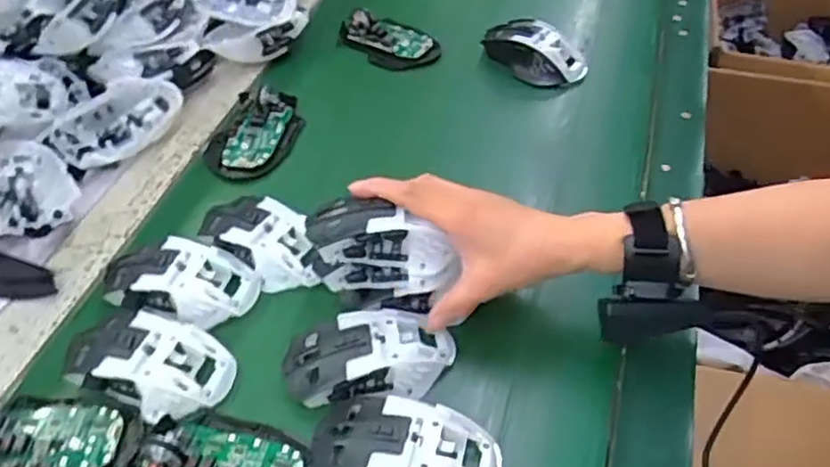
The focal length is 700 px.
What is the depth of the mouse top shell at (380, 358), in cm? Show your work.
Opposite edges: (282, 367), (456, 349)
True span ≈ 12.0 cm
Apparent span = √((456 - 282)² + (367 - 349)²) = 175 px
Distance = focal length · true span / apparent span = 700 · 12.0 / 175 = 48.0 cm
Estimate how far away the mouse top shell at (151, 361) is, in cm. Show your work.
Opposite edges: (88, 330), (222, 401)
True span ≈ 10.4 cm
Apparent span = √((222 - 88)² + (401 - 330)²) = 152 px
Distance = focal length · true span / apparent span = 700 · 10.4 / 152 = 47.9 cm
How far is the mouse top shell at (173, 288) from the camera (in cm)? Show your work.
Opposite edges: (112, 263), (256, 302)
True span ≈ 11.2 cm
Apparent span = √((256 - 112)² + (302 - 263)²) = 149 px
Distance = focal length · true span / apparent span = 700 · 11.2 / 149 = 52.6 cm
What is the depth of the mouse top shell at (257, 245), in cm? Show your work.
Opposite edges: (225, 203), (317, 284)
True span ≈ 9.8 cm
Apparent span = √((317 - 225)² + (284 - 203)²) = 123 px
Distance = focal length · true span / apparent span = 700 · 9.8 / 123 = 55.8 cm
